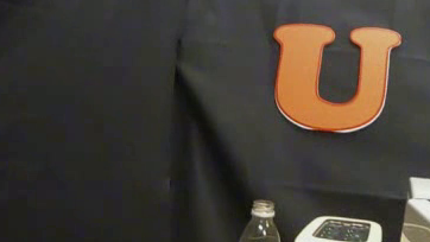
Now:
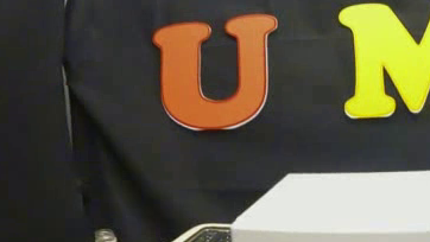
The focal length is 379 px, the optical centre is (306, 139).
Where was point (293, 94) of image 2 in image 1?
[407, 108]
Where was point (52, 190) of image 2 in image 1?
[138, 167]
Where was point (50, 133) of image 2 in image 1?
[150, 107]
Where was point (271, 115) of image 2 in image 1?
[383, 125]
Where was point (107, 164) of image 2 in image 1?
[201, 150]
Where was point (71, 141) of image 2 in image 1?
[167, 121]
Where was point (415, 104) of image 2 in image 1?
out of view
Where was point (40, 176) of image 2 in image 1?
[130, 149]
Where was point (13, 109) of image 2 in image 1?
[118, 74]
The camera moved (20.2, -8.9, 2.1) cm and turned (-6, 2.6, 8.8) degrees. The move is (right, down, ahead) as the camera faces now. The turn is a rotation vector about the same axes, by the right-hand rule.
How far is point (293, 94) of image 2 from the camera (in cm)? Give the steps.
In image 1: (407, 108)
Lens distortion: too large to triangulate
Depth: about 82.0 cm
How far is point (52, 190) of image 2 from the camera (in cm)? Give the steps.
In image 1: (138, 167)
Lens distortion: too large to triangulate
Depth: about 74.3 cm
